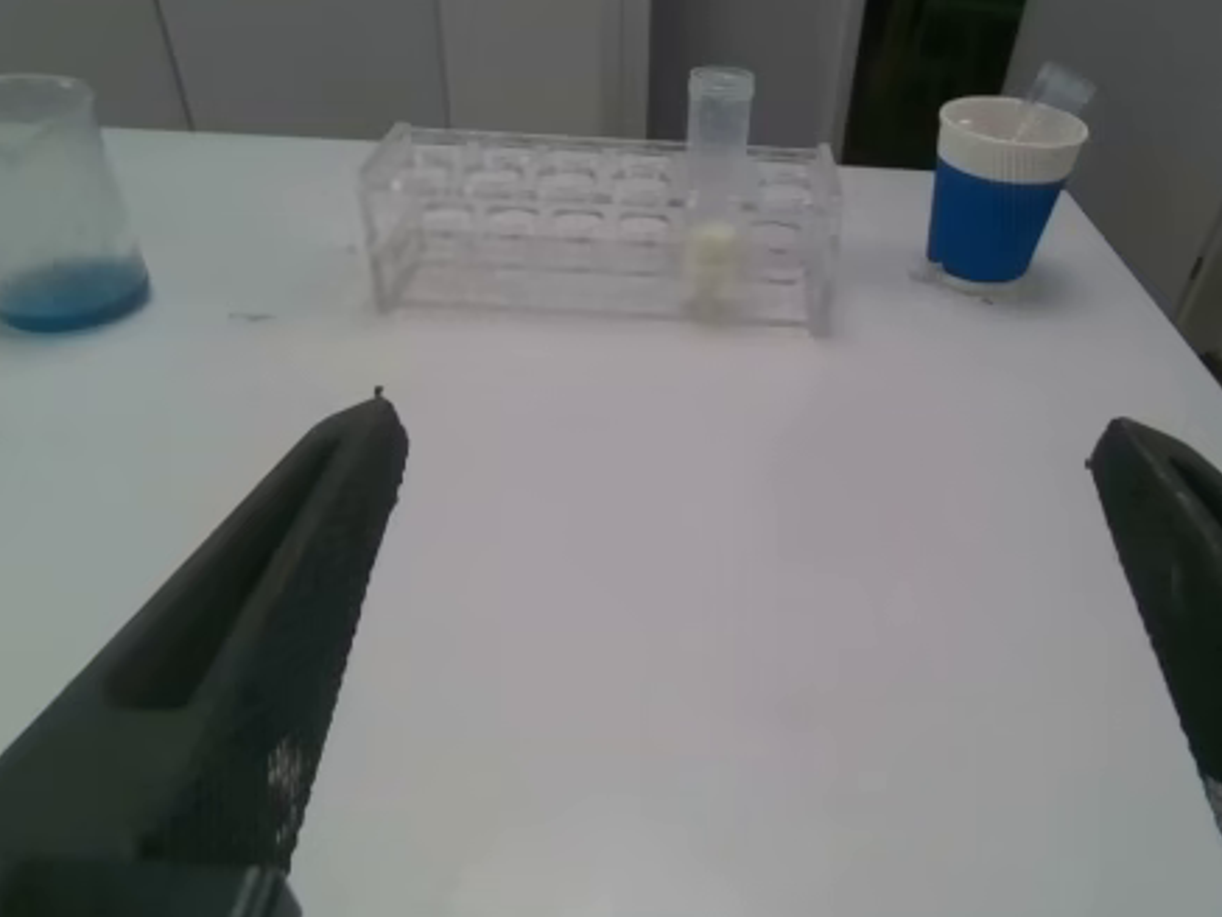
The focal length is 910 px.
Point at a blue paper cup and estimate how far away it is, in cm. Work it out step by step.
Position in the image: (999, 174)
Edges: (998, 283), (1015, 99)
Size in pixels = sqrt((1015 - 998)^2 + (283 - 99)^2) = 185 px
Real size ≈ 10.2 cm
Distance from the camera = focal length * real size / size in pixels = 910 * 10.2 / 185 = 50.2 cm
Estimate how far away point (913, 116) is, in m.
2.548
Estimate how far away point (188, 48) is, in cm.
129.5
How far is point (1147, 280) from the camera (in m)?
1.571
